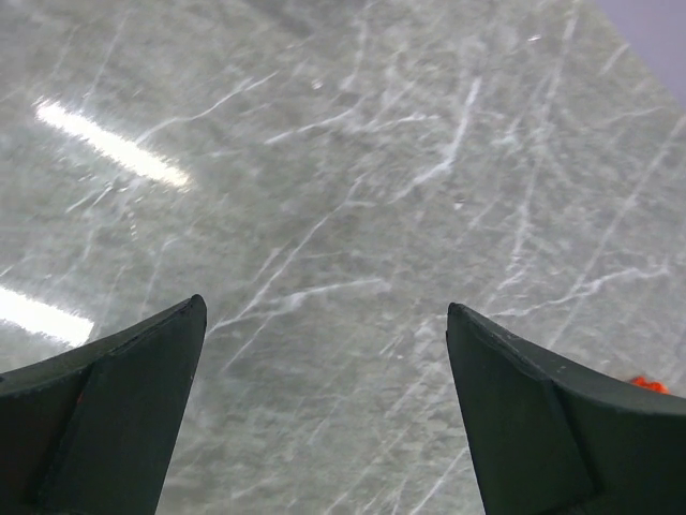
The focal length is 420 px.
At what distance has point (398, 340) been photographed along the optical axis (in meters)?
0.401

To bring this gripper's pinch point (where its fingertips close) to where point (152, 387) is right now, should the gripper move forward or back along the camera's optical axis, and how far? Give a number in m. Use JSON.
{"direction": "back", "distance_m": 0.040}

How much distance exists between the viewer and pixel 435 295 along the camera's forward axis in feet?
1.357

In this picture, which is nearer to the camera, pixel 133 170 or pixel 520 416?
pixel 520 416

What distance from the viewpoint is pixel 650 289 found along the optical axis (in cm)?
55.4

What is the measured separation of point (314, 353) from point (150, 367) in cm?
26.6

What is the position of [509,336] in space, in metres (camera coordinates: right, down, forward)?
(0.043, 0.020, 0.108)

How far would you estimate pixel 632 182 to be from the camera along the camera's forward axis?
0.522 metres

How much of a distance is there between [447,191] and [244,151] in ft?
0.647

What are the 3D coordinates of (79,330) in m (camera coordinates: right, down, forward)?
(-0.185, 0.050, 0.294)

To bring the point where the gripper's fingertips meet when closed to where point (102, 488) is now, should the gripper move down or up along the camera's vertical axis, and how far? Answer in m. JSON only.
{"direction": "down", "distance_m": 0.030}

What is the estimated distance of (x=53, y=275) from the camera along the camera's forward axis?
28.4 centimetres

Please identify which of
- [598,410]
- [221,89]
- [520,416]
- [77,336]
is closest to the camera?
[598,410]

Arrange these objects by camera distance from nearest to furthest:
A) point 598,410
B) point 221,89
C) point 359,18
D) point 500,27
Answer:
point 598,410 → point 221,89 → point 359,18 → point 500,27

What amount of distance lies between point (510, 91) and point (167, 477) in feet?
1.562

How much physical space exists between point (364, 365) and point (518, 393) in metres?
0.307

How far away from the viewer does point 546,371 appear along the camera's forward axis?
0.085 m

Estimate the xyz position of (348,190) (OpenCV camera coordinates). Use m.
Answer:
(0.007, -0.061, 0.367)

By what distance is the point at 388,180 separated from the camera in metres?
0.382

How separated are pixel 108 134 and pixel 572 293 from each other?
1.635 ft

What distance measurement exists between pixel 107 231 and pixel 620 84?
22.44 inches

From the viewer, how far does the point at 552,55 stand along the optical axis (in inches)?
17.67

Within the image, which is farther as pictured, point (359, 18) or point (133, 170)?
point (359, 18)

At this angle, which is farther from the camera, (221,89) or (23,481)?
(221,89)

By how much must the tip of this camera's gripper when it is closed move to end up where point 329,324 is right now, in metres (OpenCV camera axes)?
(-0.005, 0.039, 0.221)

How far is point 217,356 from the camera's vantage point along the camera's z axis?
1.094ft

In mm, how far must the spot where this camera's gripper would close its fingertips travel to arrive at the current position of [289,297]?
208
